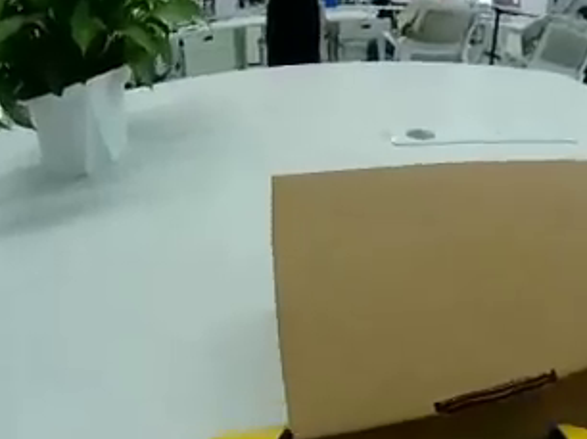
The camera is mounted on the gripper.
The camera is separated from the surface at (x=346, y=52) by 293.6 cm.
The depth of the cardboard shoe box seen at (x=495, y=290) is 12.7 cm.
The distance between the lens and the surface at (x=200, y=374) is 22.4 cm.
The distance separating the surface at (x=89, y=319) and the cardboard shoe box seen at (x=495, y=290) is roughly 27.8 cm.
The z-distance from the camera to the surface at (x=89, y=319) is 27.6 cm.
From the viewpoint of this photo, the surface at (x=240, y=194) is 40.9 cm away.
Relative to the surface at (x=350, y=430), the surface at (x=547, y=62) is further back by 217.9 cm.
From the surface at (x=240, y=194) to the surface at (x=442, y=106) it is 40.4 cm.
